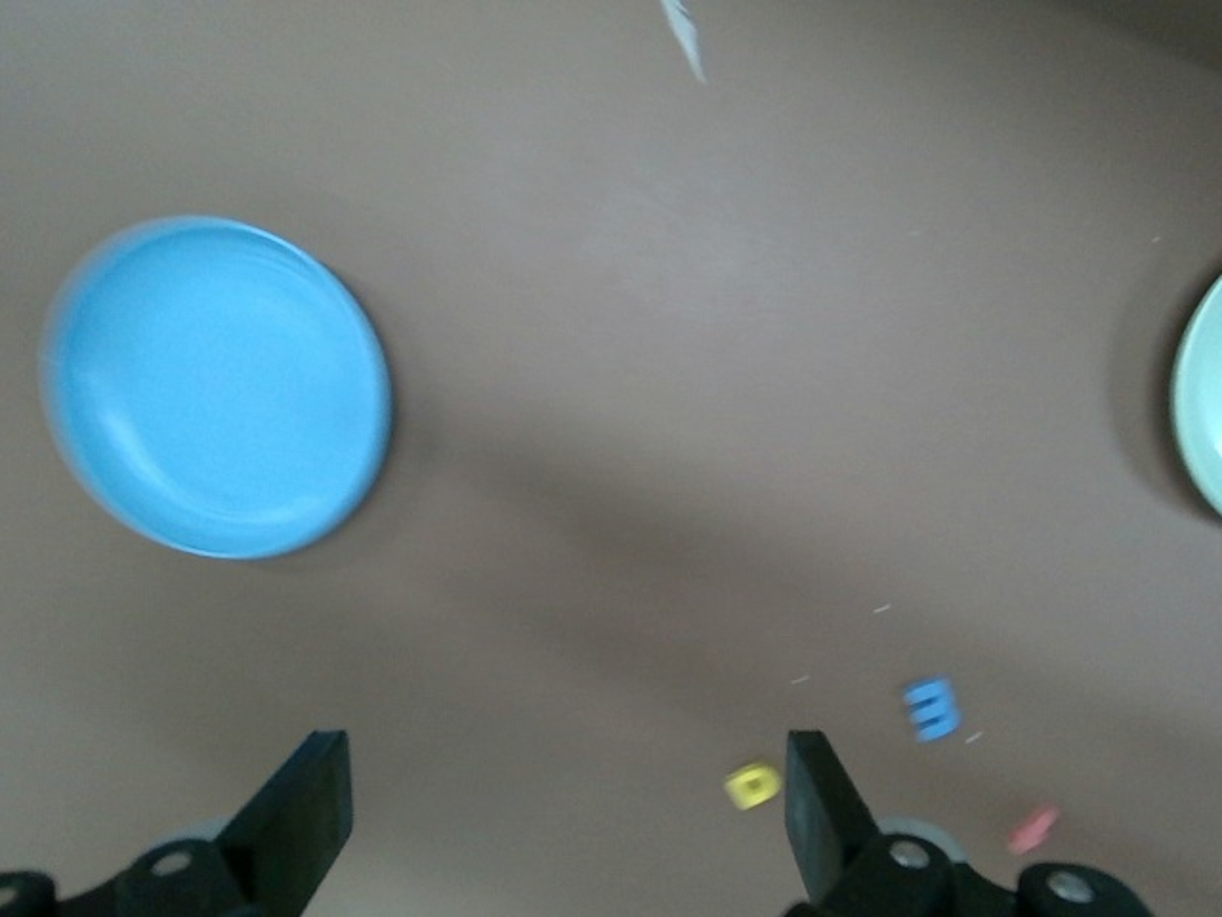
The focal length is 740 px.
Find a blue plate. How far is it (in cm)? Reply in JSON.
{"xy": [218, 386], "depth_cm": 44.8}
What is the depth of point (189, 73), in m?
0.424
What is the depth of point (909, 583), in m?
0.459
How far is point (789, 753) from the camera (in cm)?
14.3
